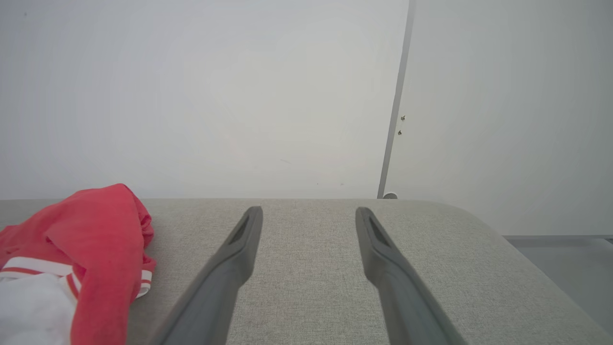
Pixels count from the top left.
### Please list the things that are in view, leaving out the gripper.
A red and white piece of cloth, a grey surface with a rounded corner, and pale panels behind it are in view.

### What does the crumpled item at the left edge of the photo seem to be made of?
It seems to be made of soft fabric.

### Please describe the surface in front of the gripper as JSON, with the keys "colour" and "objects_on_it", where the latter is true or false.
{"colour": "grey", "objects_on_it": true}

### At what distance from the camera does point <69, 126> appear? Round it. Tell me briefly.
Point <69, 126> sits about 53cm away.

